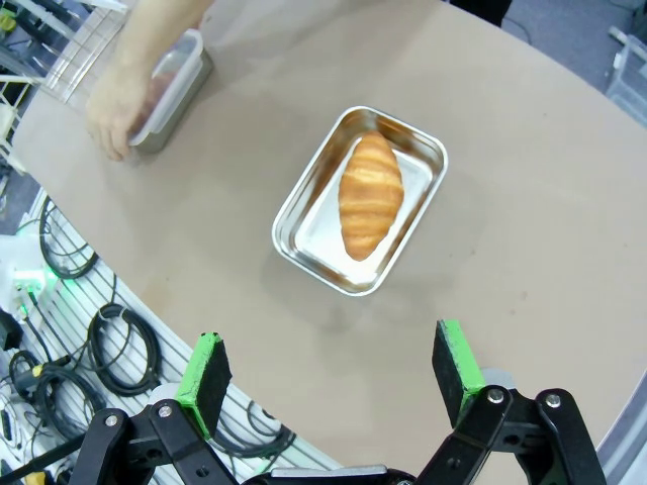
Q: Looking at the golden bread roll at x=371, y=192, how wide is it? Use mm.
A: Close to 68mm.
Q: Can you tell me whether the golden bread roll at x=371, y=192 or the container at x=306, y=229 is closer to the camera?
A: Going with the golden bread roll.
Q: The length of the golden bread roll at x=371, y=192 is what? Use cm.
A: My estimate is 13.5cm.
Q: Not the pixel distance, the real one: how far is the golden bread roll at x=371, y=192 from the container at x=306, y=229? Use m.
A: About 0.097m, straight-line.
